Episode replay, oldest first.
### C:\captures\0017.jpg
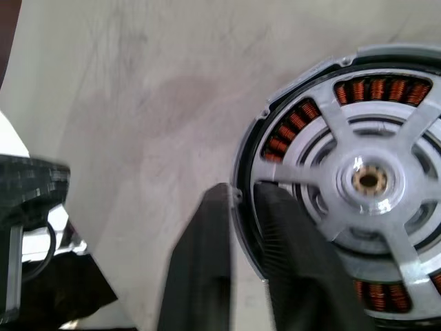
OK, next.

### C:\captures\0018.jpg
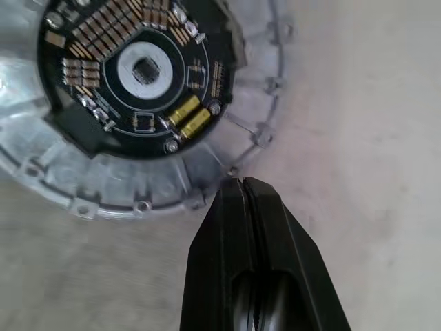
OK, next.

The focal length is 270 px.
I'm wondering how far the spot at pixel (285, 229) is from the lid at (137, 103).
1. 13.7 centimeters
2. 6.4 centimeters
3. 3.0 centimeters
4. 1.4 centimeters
2
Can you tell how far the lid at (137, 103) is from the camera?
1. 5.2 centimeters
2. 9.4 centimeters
2
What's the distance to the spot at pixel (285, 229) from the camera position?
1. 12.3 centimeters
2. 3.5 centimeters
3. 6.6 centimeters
3
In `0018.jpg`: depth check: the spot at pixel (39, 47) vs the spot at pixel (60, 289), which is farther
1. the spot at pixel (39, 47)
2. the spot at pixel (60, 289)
2
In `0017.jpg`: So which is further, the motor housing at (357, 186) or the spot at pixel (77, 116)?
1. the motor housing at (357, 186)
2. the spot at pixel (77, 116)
2
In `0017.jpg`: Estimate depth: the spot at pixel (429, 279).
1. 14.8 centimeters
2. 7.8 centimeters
2
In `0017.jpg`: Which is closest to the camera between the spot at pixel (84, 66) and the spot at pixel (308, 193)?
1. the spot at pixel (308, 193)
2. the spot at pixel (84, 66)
1
